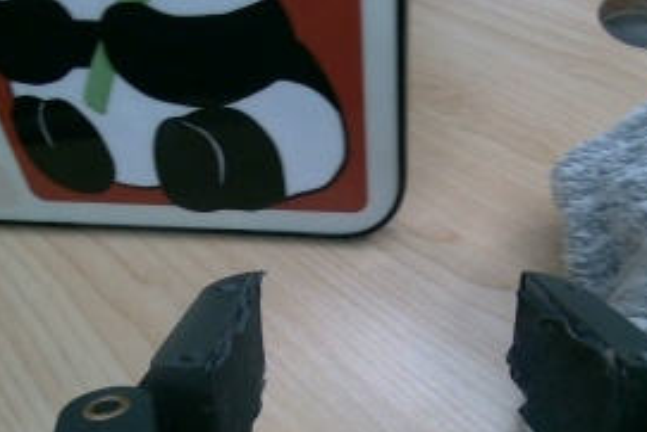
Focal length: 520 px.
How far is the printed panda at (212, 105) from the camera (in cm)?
19.2
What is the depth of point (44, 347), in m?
0.20
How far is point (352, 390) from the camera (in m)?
0.18
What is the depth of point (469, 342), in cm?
18.5
